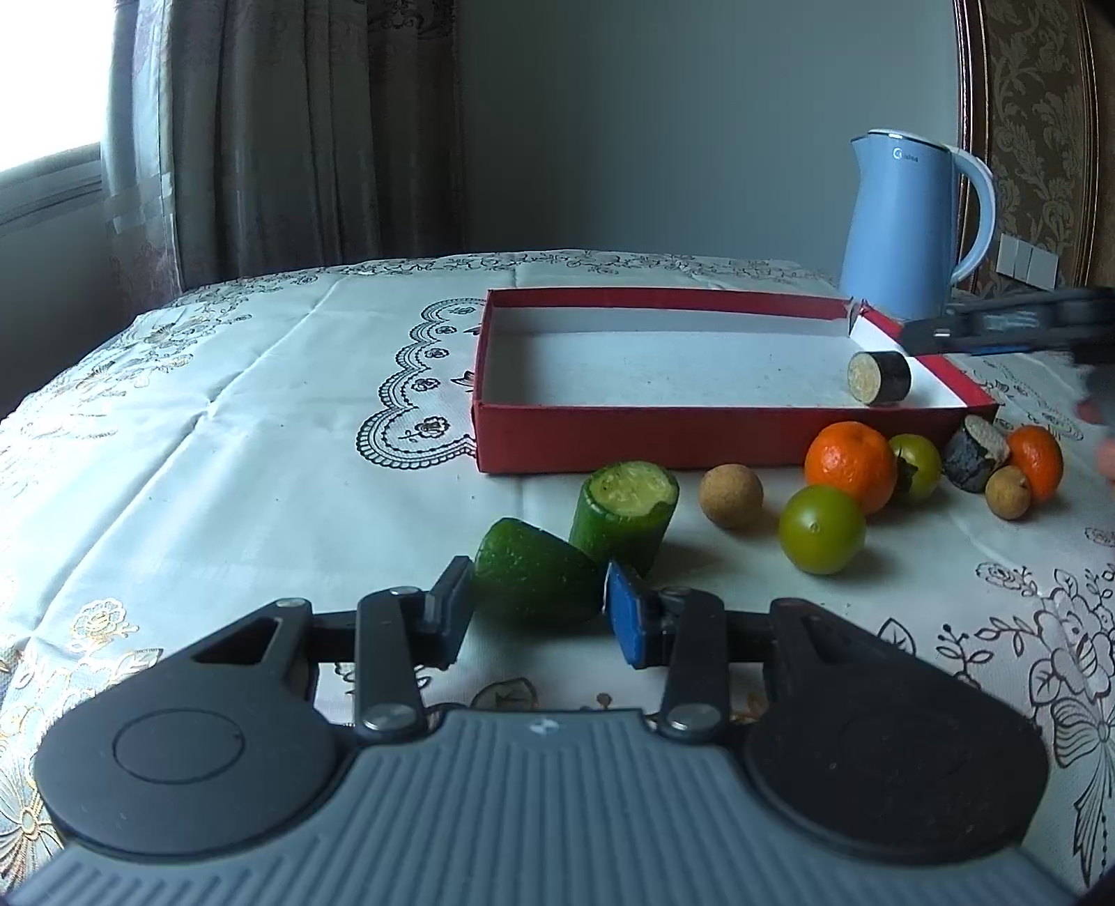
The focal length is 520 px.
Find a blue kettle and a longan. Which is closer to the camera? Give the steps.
Blue kettle: at (906, 224), depth ≈ 46.2 cm
Longan: at (730, 495), depth ≈ 19.1 cm
Comparison: 19.1 < 46.2
Closer: longan
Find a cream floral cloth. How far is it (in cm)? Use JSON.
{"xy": [210, 391], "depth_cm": 31.2}
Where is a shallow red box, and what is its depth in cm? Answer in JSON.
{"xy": [628, 440], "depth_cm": 22.0}
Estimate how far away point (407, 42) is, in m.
0.94
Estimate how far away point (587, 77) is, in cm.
104.5
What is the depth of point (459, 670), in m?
0.14
